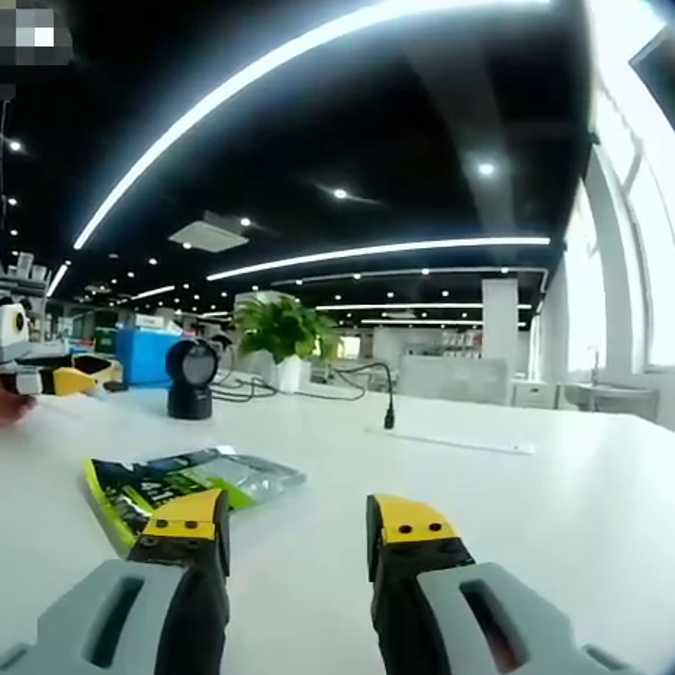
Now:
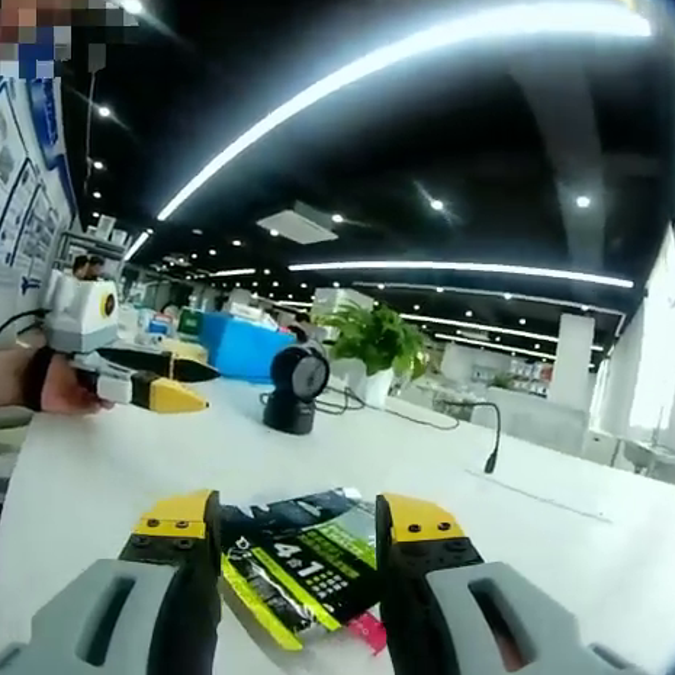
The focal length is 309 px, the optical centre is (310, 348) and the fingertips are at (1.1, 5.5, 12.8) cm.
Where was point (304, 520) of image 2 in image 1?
[172, 468]
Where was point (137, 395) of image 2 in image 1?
[46, 385]
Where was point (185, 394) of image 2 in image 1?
[81, 376]
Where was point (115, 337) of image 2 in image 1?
[29, 349]
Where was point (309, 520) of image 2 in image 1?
[176, 467]
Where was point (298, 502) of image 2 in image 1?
[173, 459]
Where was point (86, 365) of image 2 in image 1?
[7, 370]
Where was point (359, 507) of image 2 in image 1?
[227, 458]
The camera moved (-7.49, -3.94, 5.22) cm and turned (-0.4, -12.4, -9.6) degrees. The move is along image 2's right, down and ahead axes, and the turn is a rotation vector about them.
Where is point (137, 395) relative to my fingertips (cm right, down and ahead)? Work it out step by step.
Same point in image 1: (46, 385)
Lens distortion: too large to triangulate
Depth by eye ~ 22.0 cm
Right of the camera ~ -14.1 cm
Down from the camera ~ 3.8 cm
Offset = (right, down, depth) - fingertips = (-14.1, 3.8, 22.0) - (1.1, 5.5, 12.8) = (-15.2, -1.7, 9.2) cm
Between the fingers? no
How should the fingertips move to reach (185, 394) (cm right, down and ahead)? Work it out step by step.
Same point in image 1: (81, 376)
Lens distortion: too large to triangulate
Depth by eye ~ 23.0 cm
Right of the camera ~ -10.0 cm
Down from the camera ~ 3.6 cm
Offset = (right, down, depth) - fingertips = (-10.0, 3.6, 23.0) - (1.1, 5.5, 12.8) = (-11.1, -1.9, 10.2) cm
Between the fingers? no
